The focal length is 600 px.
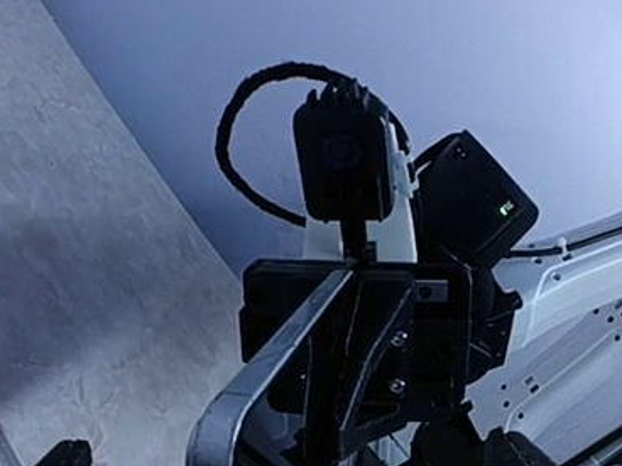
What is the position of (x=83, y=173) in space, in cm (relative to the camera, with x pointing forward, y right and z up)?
(51.8, -20.8, 5.3)

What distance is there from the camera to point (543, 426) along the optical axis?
0.51m

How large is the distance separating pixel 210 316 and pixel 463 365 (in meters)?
0.36

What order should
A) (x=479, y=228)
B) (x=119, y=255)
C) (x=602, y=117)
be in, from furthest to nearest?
(x=602, y=117) > (x=119, y=255) > (x=479, y=228)

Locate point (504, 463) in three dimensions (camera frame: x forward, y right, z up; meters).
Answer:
(0.092, 0.033, -0.039)

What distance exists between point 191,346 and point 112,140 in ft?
0.85

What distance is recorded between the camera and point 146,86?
750 mm

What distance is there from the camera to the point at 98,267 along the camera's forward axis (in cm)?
44.9

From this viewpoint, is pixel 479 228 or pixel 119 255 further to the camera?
pixel 119 255

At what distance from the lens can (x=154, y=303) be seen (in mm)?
495

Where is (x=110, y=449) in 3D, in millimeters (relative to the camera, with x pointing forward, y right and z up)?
(333, -119, -134)

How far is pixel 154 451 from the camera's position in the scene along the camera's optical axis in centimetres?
36.6

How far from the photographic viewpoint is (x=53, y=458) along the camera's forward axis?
85 millimetres

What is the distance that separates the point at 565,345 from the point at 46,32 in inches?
25.81

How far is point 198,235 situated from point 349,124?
48.2cm

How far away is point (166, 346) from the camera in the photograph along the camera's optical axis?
465 millimetres

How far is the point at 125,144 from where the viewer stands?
65.3cm

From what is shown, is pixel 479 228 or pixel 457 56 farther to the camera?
pixel 457 56

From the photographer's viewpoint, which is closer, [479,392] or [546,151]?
[479,392]

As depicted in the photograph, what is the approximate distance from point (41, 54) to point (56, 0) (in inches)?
8.76

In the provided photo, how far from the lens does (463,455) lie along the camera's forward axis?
0.52 m

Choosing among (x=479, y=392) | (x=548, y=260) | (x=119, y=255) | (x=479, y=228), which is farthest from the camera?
(x=479, y=392)

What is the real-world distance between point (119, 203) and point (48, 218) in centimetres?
12.8
